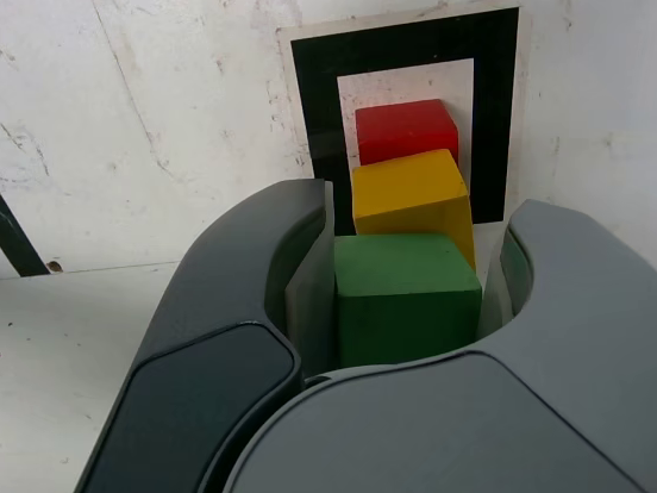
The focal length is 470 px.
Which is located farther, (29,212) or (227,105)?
(29,212)

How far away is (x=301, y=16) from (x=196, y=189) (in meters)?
0.103

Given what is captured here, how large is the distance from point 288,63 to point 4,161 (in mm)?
158

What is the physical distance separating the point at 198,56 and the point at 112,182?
8.5 centimetres

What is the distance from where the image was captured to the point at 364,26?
0.199m

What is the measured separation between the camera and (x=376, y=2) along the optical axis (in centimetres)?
19.4

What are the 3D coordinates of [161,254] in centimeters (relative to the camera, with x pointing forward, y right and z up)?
(27.0, -9.8, -0.4)

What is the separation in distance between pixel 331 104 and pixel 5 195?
0.605 feet

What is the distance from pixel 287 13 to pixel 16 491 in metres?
0.486

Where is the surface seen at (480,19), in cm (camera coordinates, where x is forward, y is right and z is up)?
(19.7, 6.5, 9.7)

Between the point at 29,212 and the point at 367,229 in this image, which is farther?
the point at 29,212

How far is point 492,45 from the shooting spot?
0.204m

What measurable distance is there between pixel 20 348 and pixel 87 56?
220 mm

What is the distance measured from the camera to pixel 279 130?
0.226 m

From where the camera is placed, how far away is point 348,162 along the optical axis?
0.775 feet

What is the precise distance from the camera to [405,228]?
0.525ft

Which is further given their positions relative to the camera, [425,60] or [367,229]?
[425,60]

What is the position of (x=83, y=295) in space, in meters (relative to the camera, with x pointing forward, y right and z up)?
(0.290, -0.155, -0.031)

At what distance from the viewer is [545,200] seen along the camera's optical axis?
0.815 ft

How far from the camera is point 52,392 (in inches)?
13.57

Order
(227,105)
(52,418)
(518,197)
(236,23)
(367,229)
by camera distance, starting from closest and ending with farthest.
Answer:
(367,229) < (236,23) < (227,105) < (518,197) < (52,418)

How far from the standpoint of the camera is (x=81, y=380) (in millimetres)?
337

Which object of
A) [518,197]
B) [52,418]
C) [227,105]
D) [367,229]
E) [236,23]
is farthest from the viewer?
[52,418]
